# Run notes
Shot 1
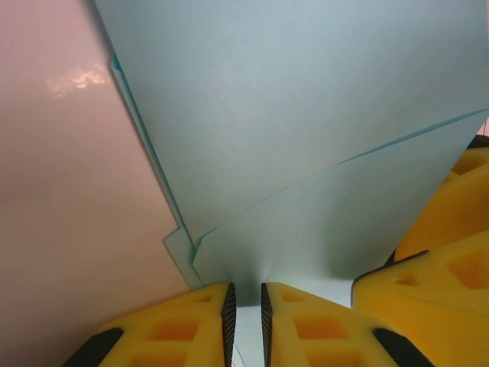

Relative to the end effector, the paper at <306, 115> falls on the right.
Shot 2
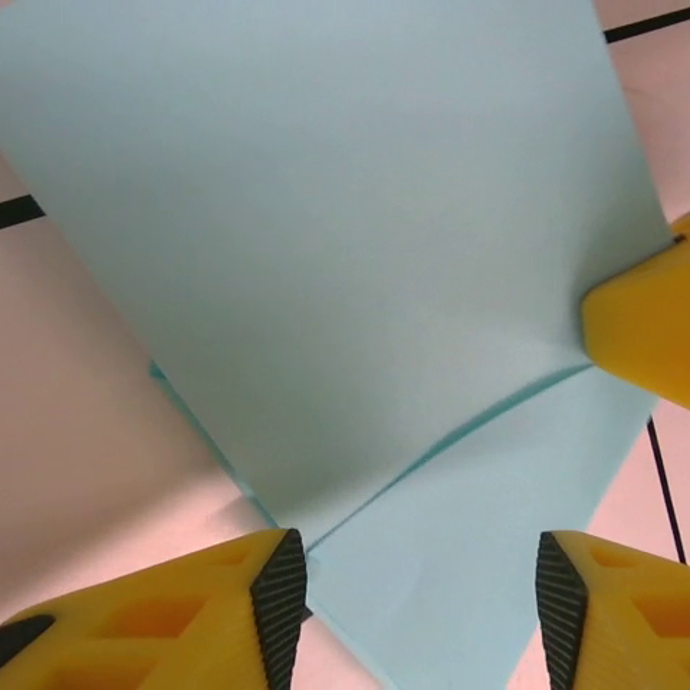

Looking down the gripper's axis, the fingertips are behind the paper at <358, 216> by 0.029 m.
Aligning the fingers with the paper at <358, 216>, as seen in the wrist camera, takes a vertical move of 0.049 m up.
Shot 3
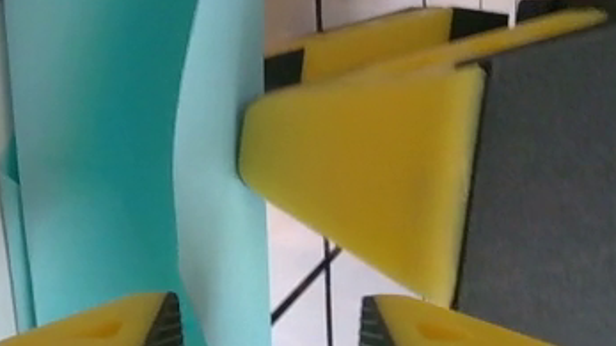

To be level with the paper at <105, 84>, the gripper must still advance 0.042 m.
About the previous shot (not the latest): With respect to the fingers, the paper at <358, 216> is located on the left.
